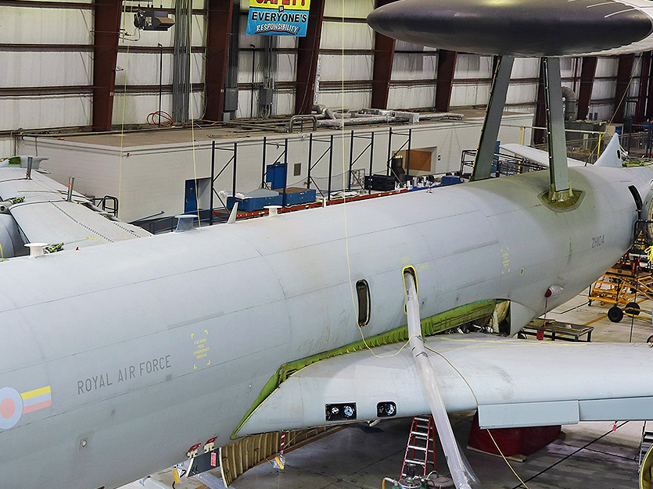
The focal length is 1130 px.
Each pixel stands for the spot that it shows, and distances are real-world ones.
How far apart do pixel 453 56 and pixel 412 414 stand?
50.8 metres

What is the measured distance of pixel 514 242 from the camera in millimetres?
23120

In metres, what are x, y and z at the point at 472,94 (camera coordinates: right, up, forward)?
(8.90, 9.25, 72.24)

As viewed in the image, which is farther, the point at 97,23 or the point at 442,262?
the point at 97,23

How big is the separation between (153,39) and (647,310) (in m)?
24.0

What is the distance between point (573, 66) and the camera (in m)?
80.2

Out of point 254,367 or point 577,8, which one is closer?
point 254,367

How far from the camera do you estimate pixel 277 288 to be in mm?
17528

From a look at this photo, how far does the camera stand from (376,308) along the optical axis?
64.4 feet

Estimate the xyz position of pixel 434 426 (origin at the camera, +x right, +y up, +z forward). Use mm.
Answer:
(1764, -3020, 18854)

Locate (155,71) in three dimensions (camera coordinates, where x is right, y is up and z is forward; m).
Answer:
(-7.37, 7.44, 48.51)

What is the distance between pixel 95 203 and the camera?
114 feet

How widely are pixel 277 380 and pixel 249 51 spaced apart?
37.3m

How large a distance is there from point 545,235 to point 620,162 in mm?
7544

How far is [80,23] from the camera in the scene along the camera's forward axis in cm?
4408

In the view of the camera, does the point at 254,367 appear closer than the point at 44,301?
No

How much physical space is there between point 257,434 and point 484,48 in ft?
27.1

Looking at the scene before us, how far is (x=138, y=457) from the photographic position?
15.2 metres

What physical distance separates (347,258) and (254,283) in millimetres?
2588

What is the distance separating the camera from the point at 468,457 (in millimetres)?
22029

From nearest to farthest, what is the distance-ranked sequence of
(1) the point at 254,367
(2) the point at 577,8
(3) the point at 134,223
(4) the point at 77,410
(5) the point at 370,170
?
(4) the point at 77,410
(1) the point at 254,367
(2) the point at 577,8
(3) the point at 134,223
(5) the point at 370,170

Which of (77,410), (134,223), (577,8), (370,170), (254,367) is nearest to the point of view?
(77,410)

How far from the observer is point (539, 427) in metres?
21.7
